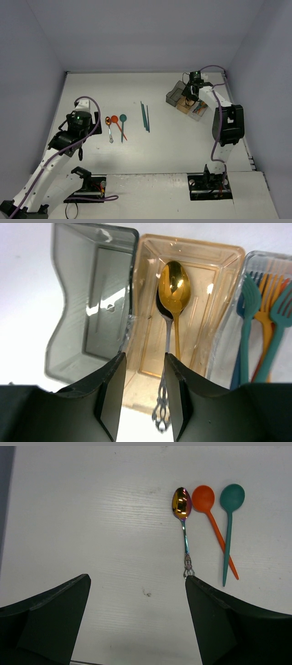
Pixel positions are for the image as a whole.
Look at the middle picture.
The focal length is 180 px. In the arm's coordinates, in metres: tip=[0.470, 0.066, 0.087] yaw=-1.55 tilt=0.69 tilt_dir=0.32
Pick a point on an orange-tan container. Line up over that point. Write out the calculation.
Orange-tan container: pixel (205, 319)
Spot straight below the gripper: (160, 337)
Error right in the image ≈ 0.051 m
Error up in the image ≈ 0.023 m
Image right, in the arm's axes = (cos(yaw), sin(yaw)) = (cos(-1.55), sin(-1.55)) = (0.021, -1.000)
Image up, in the arm's axes = (-sin(yaw), cos(yaw)) = (1.000, 0.021)
Move = error right × image right + error up × image up = 0.051 × (0.021, -1.000) + 0.023 × (1.000, 0.021) = (0.024, -0.051) m
Target = tip + move = (0.470, 0.066) + (0.024, -0.051) = (0.494, 0.015) m
Distance to move = √(0.024² + (-0.051)²) = 0.056 m
Lined up to begin with (within 0.02 m)? 0.056 ≥ 0.02, so no
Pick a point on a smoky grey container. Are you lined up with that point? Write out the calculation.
Smoky grey container: pixel (68, 314)
Spot straight below the gripper: (160, 337)
Error right in the image ≈ -0.099 m
Error up in the image ≈ 0.030 m
Image right, in the arm's axes = (cos(yaw), sin(yaw)) = (cos(-1.55), sin(-1.55)) = (0.021, -1.000)
Image up, in the arm's axes = (-sin(yaw), cos(yaw)) = (1.000, 0.021)
Move = error right × image right + error up × image up = -0.099 × (0.021, -1.000) + 0.030 × (1.000, 0.021) = (0.028, 0.100) m
Target = tip + move = (0.470, 0.066) + (0.028, 0.100) = (0.498, 0.166) m
Distance to move = √(0.028² + 0.100²) = 0.104 m
Lined up (within 0.02 m)? 0.104 ≥ 0.02, so no
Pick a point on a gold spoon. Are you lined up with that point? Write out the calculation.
Gold spoon: pixel (175, 284)
Spot straight below the gripper: (160, 337)
Error right in the image ≈ 0.019 m
Error up in the image ≈ 0.061 m
Image right, in the arm's axes = (cos(yaw), sin(yaw)) = (cos(-1.55), sin(-1.55)) = (0.021, -1.000)
Image up, in the arm's axes = (-sin(yaw), cos(yaw)) = (1.000, 0.021)
Move = error right × image right + error up × image up = 0.019 × (0.021, -1.000) + 0.061 × (1.000, 0.021) = (0.061, -0.018) m
Target = tip + move = (0.470, 0.066) + (0.061, -0.018) = (0.531, 0.048) m
Distance to move = √(0.061² + (-0.018)²) = 0.064 m
Lined up (within 0.02 m)? 0.064 ≥ 0.02, so no
